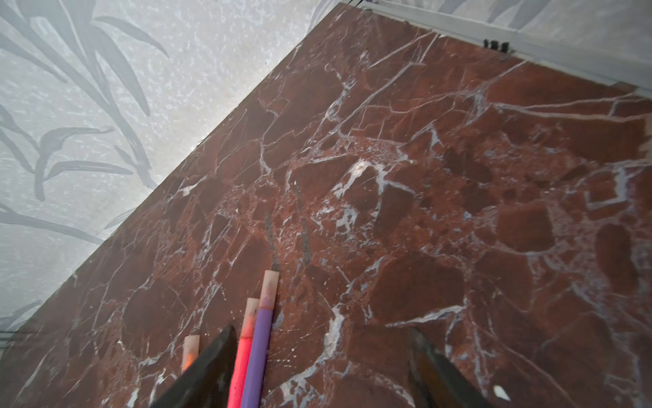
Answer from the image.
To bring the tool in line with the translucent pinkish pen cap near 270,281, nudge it left.
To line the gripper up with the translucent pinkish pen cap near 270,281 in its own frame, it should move 5 cm left and 9 cm down.
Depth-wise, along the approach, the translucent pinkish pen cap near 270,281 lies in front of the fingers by 12 cm.
